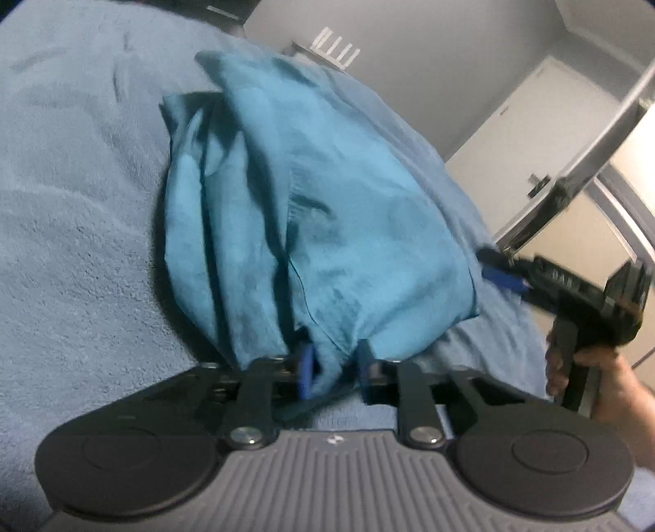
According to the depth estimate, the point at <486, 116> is 7.6 ft from the camera.
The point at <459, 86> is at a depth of 6.4 ft.
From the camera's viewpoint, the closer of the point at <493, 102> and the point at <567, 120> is the point at <567, 120>.
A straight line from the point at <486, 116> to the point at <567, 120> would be 2.6 ft long.
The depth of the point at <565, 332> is 0.6 ft.
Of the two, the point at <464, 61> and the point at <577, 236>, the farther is the point at <464, 61>.
